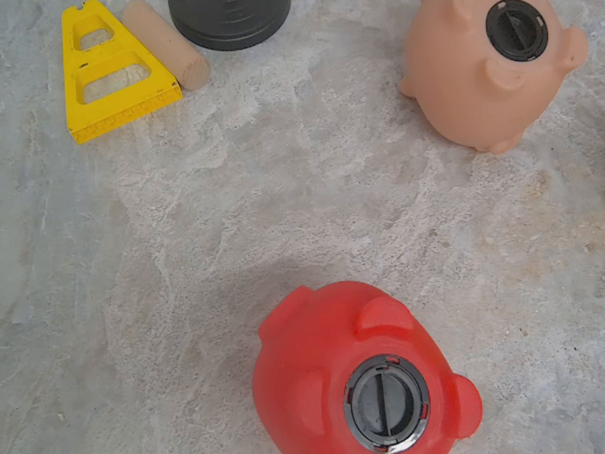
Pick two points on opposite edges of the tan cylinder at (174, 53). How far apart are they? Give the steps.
Actual span ~ 10.0 cm
Edges: (128, 3), (204, 85)
Apparent span = sqrt((204 - 128)**2 + (85 - 3)**2) = 112 px
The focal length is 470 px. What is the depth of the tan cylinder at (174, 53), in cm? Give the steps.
Distance = focal length * actual span / apparent span = 470 * 10.0 / 112 = 42.0 cm
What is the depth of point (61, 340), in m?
0.327
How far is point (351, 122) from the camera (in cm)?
38.7
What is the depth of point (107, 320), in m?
0.332
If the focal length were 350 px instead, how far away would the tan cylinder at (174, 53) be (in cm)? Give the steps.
Distance = focal length * actual span / apparent span = 350 * 10.0 / 112 = 31.2 cm
